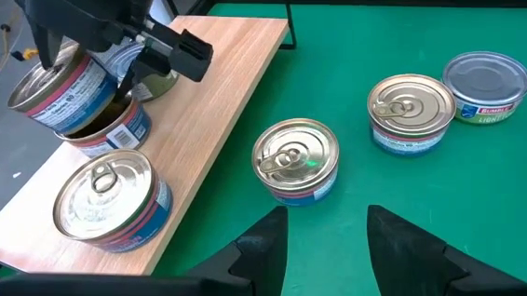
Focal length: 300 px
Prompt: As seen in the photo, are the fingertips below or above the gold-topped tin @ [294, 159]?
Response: below

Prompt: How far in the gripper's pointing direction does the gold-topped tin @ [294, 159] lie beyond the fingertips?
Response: about 7.1 inches

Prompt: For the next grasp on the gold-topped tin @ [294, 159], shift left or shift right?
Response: left

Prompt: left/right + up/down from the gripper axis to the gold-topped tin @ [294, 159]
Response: left by 0.4 inches; down by 1.3 inches

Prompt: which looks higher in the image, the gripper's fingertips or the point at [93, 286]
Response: the gripper's fingertips

